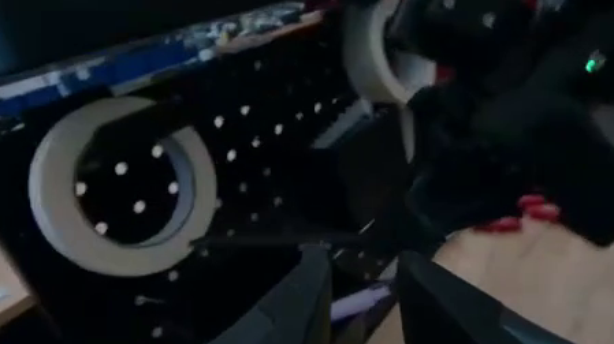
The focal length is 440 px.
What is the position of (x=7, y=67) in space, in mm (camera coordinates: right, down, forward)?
(-138, -48, 212)

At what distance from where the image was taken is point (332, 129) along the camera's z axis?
13.94 inches

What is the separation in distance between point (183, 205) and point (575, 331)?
42.9 centimetres

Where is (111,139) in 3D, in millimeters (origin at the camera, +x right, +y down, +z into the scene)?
(-115, -19, 266)

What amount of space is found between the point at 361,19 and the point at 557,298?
0.39m

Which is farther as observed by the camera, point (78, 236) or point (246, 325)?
point (78, 236)

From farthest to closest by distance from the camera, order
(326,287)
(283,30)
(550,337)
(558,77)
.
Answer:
(283,30)
(558,77)
(326,287)
(550,337)

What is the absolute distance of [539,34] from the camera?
206 millimetres

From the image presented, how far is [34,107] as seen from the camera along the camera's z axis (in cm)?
27.1

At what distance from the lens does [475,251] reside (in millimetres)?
636

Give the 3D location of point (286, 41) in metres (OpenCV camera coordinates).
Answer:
(-0.020, -0.129, 0.448)

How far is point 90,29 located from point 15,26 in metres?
0.03

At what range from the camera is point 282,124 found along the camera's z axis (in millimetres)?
445

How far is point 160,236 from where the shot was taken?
300 mm

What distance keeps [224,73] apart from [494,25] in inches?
9.85

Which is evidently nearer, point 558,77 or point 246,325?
point 246,325

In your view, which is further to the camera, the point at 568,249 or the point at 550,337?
the point at 568,249

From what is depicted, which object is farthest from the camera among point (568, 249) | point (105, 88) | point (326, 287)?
point (568, 249)

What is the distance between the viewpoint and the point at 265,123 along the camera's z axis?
0.43 metres

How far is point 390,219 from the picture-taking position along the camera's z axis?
0.25 metres

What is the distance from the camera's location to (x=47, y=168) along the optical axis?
0.810ft

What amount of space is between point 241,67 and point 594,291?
472 mm

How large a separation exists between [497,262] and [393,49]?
334 millimetres
